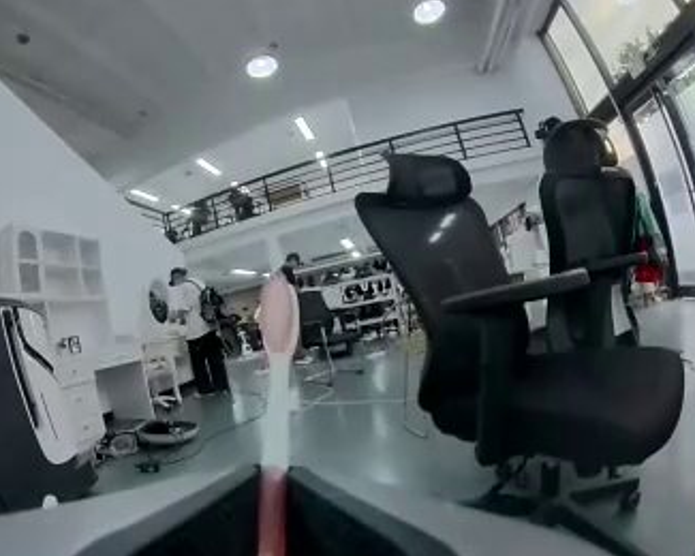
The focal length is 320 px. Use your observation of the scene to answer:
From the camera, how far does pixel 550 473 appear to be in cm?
68.1

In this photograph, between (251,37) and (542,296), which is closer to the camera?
(542,296)

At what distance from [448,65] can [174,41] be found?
497.4 centimetres

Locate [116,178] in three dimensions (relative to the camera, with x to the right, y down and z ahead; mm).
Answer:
(-5064, -2395, 5972)

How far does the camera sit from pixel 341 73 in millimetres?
5678

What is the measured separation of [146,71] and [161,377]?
547.5 cm

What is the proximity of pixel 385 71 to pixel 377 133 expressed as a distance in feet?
3.928

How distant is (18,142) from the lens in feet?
6.219

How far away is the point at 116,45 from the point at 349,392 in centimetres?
634.3

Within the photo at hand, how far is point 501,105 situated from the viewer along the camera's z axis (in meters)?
5.587

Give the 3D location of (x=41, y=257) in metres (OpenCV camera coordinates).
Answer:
(-2.439, -0.230, 1.892)

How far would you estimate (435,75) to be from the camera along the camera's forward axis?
5.839 metres

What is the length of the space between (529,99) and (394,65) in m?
2.453

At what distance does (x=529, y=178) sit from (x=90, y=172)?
654.8cm

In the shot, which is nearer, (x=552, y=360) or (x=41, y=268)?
(x=552, y=360)

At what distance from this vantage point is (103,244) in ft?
9.195

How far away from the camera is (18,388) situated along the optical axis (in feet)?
2.746

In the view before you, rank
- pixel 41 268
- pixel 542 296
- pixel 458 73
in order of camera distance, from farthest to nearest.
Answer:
1. pixel 458 73
2. pixel 41 268
3. pixel 542 296

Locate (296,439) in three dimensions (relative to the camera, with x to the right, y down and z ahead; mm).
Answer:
(-275, 947, 1731)

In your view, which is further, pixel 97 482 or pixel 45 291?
pixel 45 291

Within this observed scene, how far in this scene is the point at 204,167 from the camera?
266.81 inches

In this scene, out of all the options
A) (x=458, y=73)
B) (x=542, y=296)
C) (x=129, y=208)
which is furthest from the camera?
(x=458, y=73)

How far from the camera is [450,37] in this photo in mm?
5255
